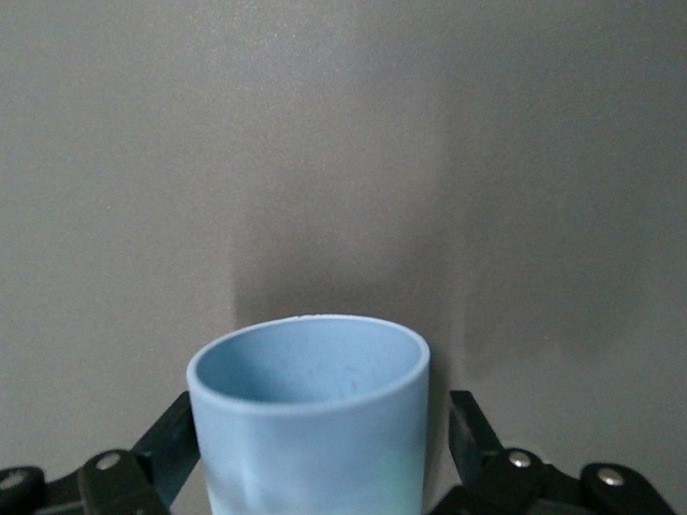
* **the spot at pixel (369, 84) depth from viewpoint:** 16.8 cm
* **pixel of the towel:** not visible
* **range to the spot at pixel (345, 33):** 16.8 cm
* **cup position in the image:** (312, 430)
